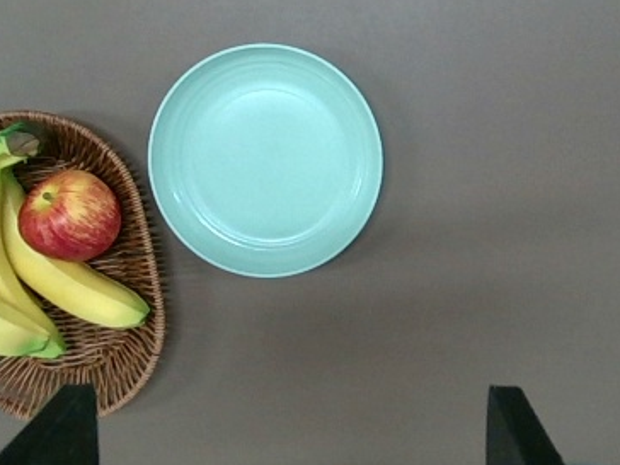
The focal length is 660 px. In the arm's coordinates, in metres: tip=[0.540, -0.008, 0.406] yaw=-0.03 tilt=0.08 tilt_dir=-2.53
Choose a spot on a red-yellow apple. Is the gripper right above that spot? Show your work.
Red-yellow apple: at (70, 215)
Spot straight below the gripper: (353, 160)
Error right in the image ≈ -0.221 m
Error up in the image ≈ -0.033 m
Image right, in the arm's axes = (cos(yaw), sin(yaw)) = (cos(-0.03), sin(-0.03)) = (1.000, -0.030)
Image up, in the arm's axes = (-sin(yaw), cos(yaw)) = (0.030, 1.000)
Move = error right × image right + error up × image up = -0.221 × (1.000, -0.030) + (-0.033) × (0.030, 1.000) = (-0.222, -0.026) m
Goal = tip + move = (0.540, -0.008) + (-0.222, -0.026) = (0.318, -0.034) m
Distance to move = √((-0.222)² + (-0.026)²) = 0.224 m
Lined up (within 0.02 m)? 0.224 ≥ 0.02, so no
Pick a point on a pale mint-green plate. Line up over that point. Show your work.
Pale mint-green plate: at (264, 142)
Spot straight below the gripper: (353, 160)
Error right in the image ≈ -0.077 m
Error up in the image ≈ 0.016 m
Image right, in the arm's axes = (cos(yaw), sin(yaw)) = (cos(-0.03), sin(-0.03)) = (1.000, -0.030)
Image up, in the arm's axes = (-sin(yaw), cos(yaw)) = (0.030, 1.000)
Move = error right × image right + error up × image up = -0.077 × (1.000, -0.030) + 0.016 × (0.030, 1.000) = (-0.077, 0.018) m
Goal = tip + move = (0.540, -0.008) + (-0.077, 0.018) = (0.463, 0.010) m
Distance to move = √((-0.077)² + 0.018²) = 0.079 m
Already lined up (within 0.02 m)? 0.079 ≥ 0.02, so no
